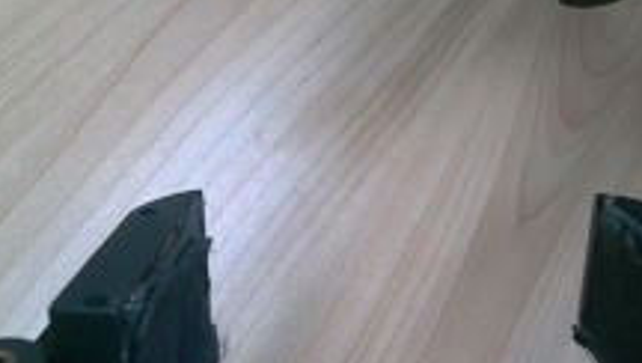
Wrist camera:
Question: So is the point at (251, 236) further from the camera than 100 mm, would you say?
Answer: Yes.

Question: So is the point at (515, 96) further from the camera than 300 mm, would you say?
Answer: No.

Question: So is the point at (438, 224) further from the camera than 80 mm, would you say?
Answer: Yes.

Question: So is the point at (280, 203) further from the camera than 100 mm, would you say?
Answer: Yes.

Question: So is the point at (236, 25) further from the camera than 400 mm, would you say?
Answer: No.

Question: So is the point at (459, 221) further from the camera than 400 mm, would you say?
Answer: No.

